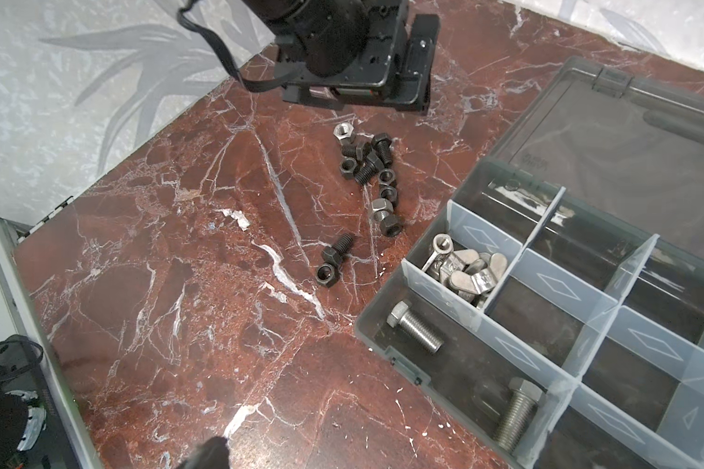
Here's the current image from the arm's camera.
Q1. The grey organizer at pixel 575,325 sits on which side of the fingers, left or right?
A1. Right, no doubt.

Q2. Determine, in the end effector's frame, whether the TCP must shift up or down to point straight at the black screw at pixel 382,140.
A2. You'd move up.

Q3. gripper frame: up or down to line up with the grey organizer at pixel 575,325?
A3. Move the gripper down.

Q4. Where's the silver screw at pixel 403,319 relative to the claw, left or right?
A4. That's right.

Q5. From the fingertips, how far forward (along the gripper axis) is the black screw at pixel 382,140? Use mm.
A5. The black screw at pixel 382,140: 327mm.

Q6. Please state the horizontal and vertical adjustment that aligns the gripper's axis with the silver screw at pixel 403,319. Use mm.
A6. It's 23mm right and 72mm down.

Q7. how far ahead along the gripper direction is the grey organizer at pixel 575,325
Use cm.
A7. I'd say 15.9cm.

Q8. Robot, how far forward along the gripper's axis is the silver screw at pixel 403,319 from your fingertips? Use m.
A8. Around 0.167m forward.

